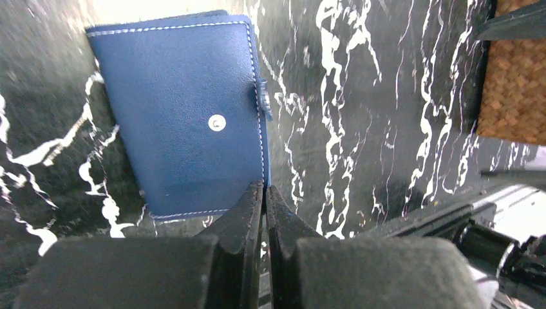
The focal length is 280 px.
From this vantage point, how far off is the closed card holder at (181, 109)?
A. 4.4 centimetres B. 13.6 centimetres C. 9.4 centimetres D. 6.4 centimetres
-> B.
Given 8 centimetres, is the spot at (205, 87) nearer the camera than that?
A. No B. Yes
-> A.
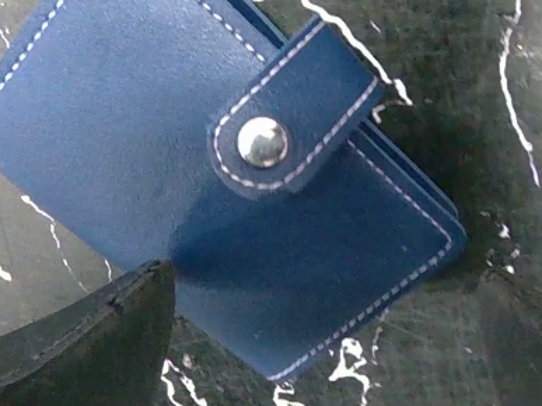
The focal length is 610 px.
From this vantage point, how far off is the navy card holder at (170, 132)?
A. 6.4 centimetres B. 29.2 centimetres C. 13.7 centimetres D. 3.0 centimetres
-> C.
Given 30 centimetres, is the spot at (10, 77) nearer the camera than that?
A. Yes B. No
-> A.
